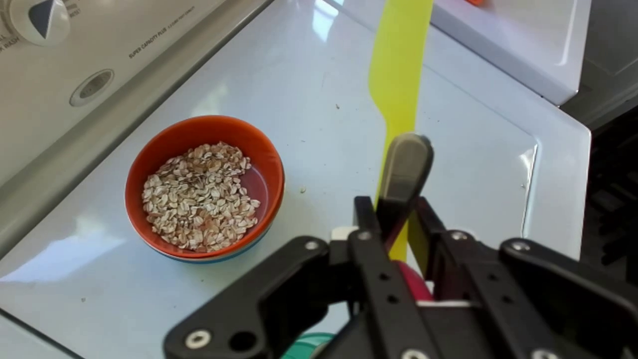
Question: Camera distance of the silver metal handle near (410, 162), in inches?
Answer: 5.9 inches

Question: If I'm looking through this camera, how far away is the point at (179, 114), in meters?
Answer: 0.392 meters

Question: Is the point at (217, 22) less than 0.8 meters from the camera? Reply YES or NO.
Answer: YES

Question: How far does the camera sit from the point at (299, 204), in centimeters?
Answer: 38.3 centimeters

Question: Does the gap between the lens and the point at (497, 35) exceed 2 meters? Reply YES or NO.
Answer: NO

